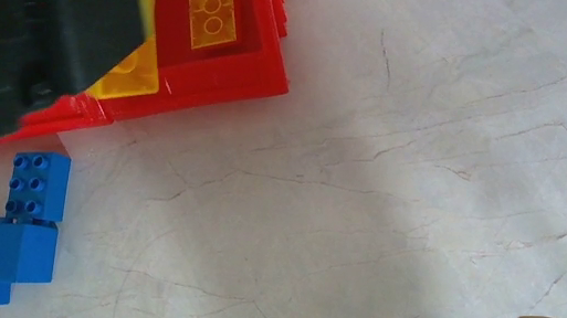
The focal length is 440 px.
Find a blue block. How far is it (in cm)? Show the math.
Position in the image: (40, 176)
Edges: (33, 220), (42, 152)
Size in the image = √((42 − 33)² + (220 − 152)²) = 69 px
Real size ≈ 4.8 cm
Depth = focal length × real size / size in the image = 440 × 4.8 / 69 = 30.6 cm
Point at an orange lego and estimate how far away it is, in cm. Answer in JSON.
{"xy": [212, 8], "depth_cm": 30.0}
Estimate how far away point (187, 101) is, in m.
0.278
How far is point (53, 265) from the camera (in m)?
0.308
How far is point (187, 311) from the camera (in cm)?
28.1
